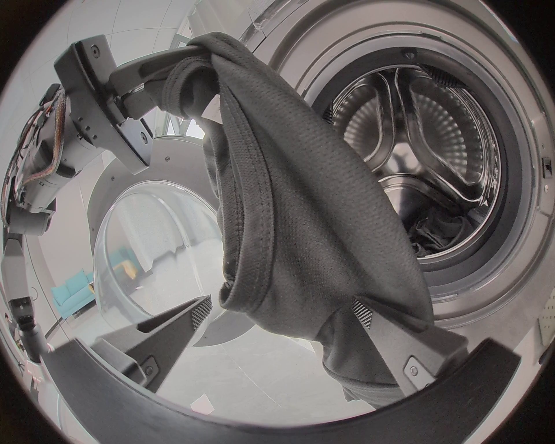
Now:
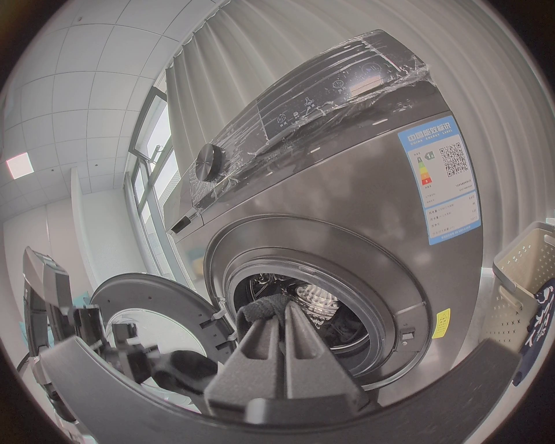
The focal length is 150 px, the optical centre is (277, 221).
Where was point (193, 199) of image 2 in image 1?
[253, 16]
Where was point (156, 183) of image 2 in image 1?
[188, 131]
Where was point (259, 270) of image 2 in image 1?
[357, 53]
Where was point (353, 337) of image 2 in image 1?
[457, 238]
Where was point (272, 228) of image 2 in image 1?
out of view
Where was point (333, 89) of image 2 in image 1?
out of view
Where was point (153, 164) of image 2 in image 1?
hidden
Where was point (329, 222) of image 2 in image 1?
out of view
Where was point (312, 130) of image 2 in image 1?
out of view
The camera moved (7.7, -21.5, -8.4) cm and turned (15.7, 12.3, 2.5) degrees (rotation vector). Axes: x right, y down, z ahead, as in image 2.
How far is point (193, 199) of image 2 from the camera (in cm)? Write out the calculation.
Same point in image 1: (253, 16)
Lens distortion: too large to triangulate
Depth ≈ 24.9 cm
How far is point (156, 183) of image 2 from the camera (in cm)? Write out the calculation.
Same point in image 1: (188, 131)
Lens distortion: too large to triangulate
Depth ≈ 198.2 cm
